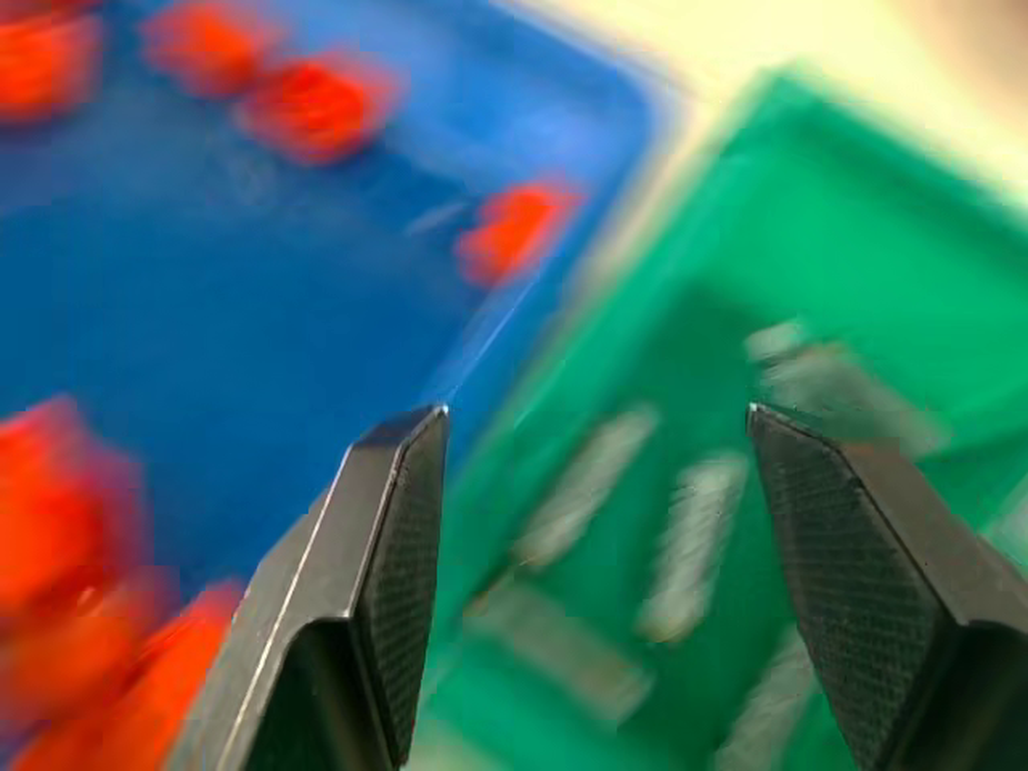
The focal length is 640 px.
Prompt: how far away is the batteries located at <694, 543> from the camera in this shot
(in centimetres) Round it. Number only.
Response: 18

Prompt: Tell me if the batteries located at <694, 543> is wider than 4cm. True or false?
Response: false

